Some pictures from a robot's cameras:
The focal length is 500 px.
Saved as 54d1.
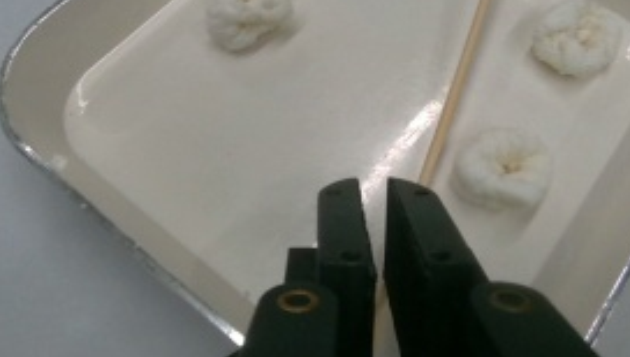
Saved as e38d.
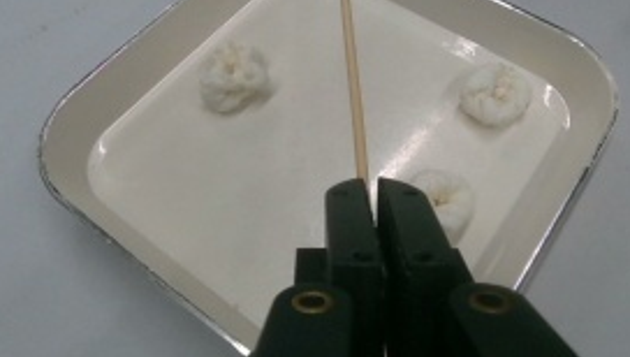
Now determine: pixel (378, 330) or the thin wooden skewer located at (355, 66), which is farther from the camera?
thin wooden skewer located at (355, 66)
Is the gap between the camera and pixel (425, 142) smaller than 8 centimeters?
no
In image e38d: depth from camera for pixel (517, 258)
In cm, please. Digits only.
15.2
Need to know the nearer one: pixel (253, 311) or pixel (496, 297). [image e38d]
pixel (496, 297)
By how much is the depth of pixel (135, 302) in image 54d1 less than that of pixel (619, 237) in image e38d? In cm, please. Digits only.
4.1
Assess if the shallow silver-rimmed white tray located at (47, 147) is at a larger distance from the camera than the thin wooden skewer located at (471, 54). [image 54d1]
no
